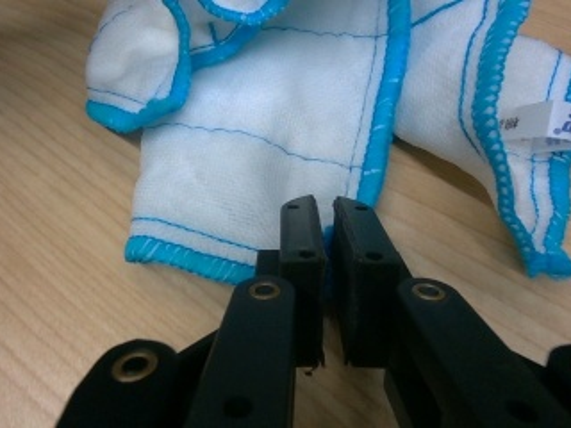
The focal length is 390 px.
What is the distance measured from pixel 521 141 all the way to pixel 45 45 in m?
0.194

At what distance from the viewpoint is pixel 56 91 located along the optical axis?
0.158 meters

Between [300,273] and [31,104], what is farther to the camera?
[31,104]

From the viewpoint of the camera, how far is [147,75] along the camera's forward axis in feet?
0.376

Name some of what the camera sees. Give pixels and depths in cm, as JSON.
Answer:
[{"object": "cloth", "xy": [282, 115], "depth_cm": 10.7}, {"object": "white label", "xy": [554, 123], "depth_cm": 9.0}]

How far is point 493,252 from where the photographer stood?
0.375 feet

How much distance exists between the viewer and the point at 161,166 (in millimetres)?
102

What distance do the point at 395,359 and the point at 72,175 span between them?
0.399ft

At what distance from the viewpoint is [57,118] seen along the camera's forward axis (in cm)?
15.0

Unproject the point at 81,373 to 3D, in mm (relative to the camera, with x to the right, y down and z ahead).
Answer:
(-54, 42, 102)

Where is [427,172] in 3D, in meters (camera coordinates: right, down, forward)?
(0.047, -0.014, 0.129)

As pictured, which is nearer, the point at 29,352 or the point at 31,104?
the point at 29,352

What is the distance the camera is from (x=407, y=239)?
117 millimetres

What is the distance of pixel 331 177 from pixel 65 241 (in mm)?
86

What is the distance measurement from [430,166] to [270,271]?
0.077 metres

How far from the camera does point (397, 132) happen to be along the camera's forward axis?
125 millimetres

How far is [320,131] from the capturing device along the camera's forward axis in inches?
4.27

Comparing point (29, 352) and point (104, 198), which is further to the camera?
point (104, 198)
